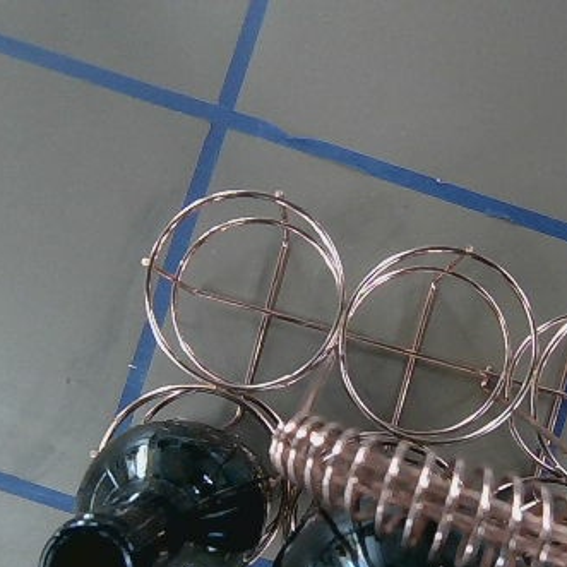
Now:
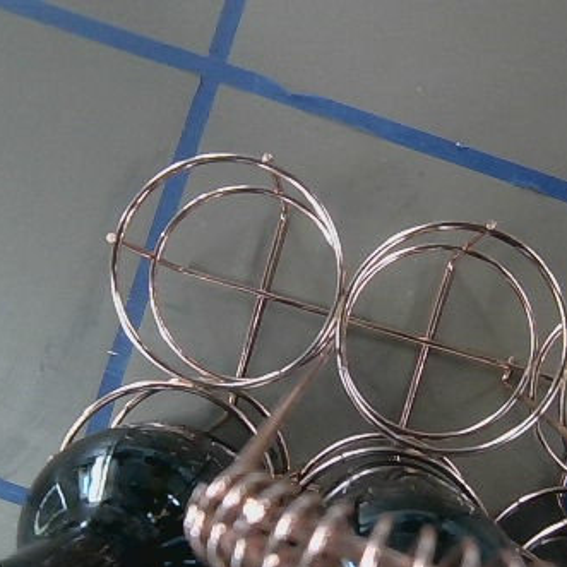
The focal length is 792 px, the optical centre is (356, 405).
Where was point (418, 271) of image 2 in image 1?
[405, 291]
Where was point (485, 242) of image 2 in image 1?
[464, 264]
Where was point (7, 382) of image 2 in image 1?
[36, 394]
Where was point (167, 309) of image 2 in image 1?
[183, 326]
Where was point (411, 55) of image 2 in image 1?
[396, 103]
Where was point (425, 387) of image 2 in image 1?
[413, 394]
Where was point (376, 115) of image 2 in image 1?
[365, 155]
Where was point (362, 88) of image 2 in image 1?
[353, 131]
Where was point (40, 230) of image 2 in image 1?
[67, 258]
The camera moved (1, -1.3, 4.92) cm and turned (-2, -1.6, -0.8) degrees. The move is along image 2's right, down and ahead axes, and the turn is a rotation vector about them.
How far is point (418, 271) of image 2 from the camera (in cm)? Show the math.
Same point in image 1: (405, 291)
Lens distortion: small
With the camera's turn undone = (405, 291) rotated by (2, 1.6, 0.8) degrees = (429, 263)
Shift in x = 429 - 418 = 11 px
Pixels from centre = 429 - 356 = 73 px
Depth = (focal length * move right - pixels from centre * move ahead) / shift = (792 * 1 - 73 * 4.92) / 11 = (792 - 359.16) / 11 = 432.84 / 11 = 39.3 cm
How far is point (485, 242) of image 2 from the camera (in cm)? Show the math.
Same point in image 1: (464, 264)
Lens distortion: small
With the camera's turn undone = (464, 264) rotated by (2, 1.6, 0.8) degrees = (490, 236)
Shift in y = 236 - 242 = -6 px, too small to triangulate
Estimated depth ~ 39.9 cm
